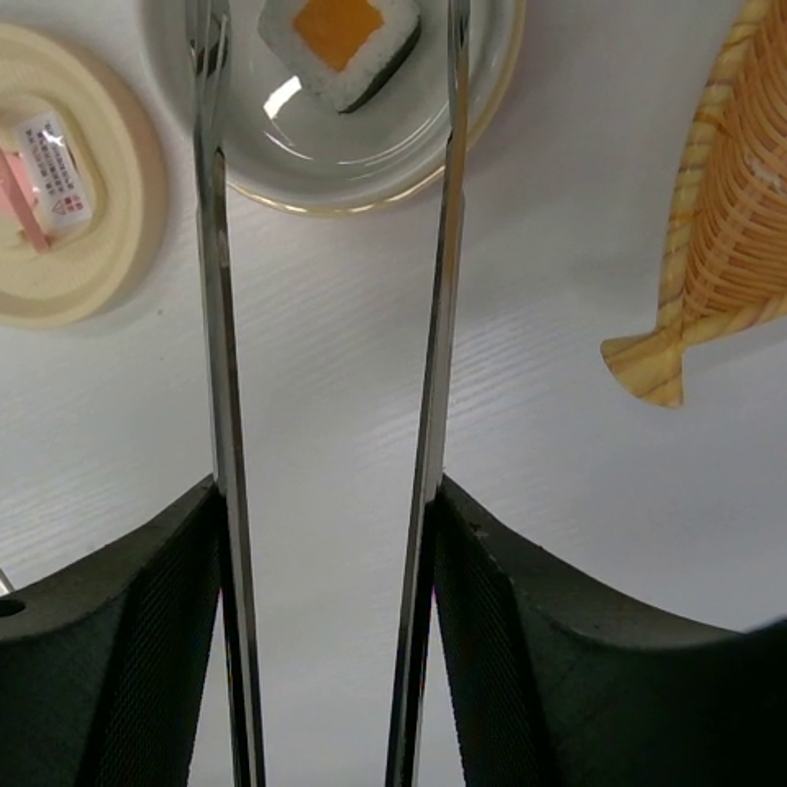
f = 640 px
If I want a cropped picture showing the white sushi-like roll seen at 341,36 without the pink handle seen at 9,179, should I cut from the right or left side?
Left.
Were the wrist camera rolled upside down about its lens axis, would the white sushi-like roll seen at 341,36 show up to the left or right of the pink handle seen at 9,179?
Left.
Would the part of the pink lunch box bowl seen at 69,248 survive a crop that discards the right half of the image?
Yes.
